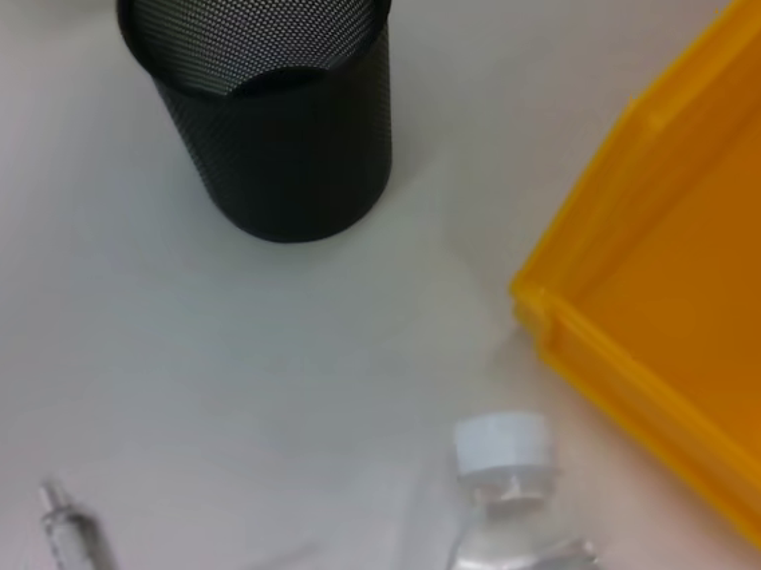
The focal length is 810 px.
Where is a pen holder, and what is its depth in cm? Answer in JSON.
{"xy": [267, 101], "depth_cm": 22.8}
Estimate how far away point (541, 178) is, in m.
0.329
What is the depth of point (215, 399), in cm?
29.7
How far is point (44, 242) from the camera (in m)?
0.325
